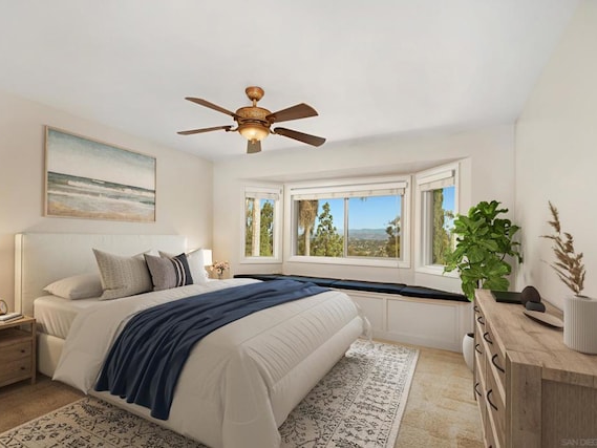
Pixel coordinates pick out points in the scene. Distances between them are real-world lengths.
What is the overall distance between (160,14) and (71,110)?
2.14 m

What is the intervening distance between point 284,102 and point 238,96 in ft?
1.41

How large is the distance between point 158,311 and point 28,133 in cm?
234

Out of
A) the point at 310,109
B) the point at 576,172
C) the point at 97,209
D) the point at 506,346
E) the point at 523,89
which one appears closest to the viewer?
the point at 506,346

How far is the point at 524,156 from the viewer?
3.08 metres

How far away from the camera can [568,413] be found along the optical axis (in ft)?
3.41

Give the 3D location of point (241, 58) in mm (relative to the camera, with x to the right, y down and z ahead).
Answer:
(-409, -1188, 2252)

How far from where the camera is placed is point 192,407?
1670 millimetres

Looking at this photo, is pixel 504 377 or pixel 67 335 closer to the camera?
pixel 504 377

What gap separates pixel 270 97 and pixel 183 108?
38.2 inches

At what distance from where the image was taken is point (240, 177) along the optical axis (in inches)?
204

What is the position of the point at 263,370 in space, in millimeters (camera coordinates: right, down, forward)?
(-190, 795, 1704)

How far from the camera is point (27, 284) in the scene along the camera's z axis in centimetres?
287

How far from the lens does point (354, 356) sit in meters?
3.41

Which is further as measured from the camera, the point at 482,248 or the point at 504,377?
the point at 482,248

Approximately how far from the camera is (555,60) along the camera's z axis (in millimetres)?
2129

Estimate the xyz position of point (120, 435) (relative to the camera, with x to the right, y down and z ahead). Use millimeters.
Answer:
(-1132, 1342, 1969)

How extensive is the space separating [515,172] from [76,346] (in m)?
4.37

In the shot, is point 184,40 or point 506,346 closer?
point 506,346

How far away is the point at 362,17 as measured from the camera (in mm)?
1834

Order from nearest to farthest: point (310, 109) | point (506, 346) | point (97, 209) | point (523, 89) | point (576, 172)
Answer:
point (506, 346)
point (576, 172)
point (310, 109)
point (523, 89)
point (97, 209)

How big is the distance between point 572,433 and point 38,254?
153 inches

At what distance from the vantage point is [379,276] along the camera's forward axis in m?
4.70
